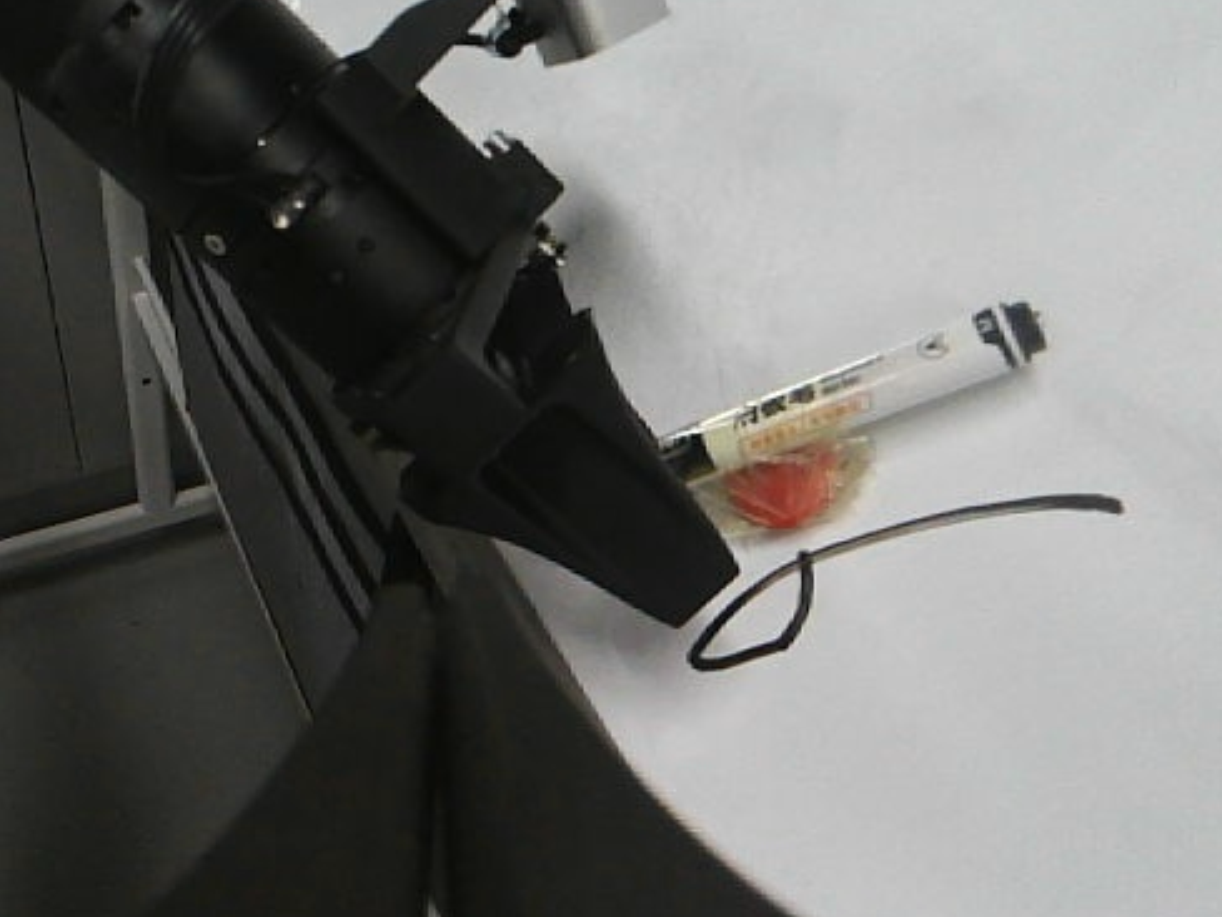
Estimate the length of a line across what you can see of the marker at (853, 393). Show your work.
True size ≈ 1.5 cm
Endpoints: (843, 367), (865, 425)
Size in pixels = sqrt((865 - 843)^2 + (425 - 367)^2) = 62 px
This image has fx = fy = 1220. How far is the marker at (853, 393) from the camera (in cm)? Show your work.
Depth = focal length * true size / size in pixels = 1220 * 1.5 / 62 = 29.5 cm
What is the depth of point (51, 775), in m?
1.47
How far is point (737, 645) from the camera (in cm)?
29.7
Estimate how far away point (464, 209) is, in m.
0.25
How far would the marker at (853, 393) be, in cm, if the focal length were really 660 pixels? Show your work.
Depth = focal length * true size / size in pixels = 660 * 1.5 / 62 = 16.0 cm
